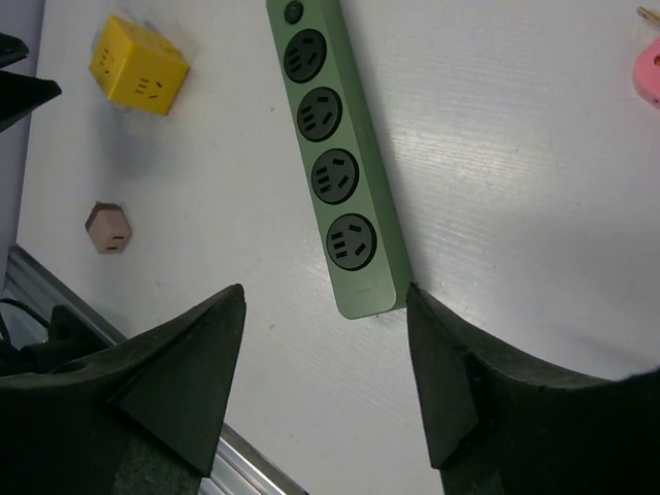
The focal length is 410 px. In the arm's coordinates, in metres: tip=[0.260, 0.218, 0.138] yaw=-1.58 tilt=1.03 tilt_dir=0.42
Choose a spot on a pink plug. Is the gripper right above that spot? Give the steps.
Pink plug: pixel (645, 67)
Where the gripper would land: (448, 278)
Error right in the picture ≈ 0.100 m
Error up in the picture ≈ 0.102 m
Picture right, in the arm's axes = (cos(yaw), sin(yaw)) = (cos(-1.58), sin(-1.58)) = (-0.009, -1.000)
Picture up, in the arm's axes = (-sin(yaw), cos(yaw)) = (1.000, -0.009)
Move = error right · picture right + error up · picture up = 0.100 · (-0.009, -1.000) + 0.102 · (1.000, -0.009) = (0.101, -0.101) m
Goal = tip + move = (0.260, 0.218) + (0.101, -0.101) = (0.361, 0.117) m
Length of the move = √(0.101² + (-0.101)²) = 0.143 m
Lined up (within 0.02 m)? 0.143 ≥ 0.02, so no
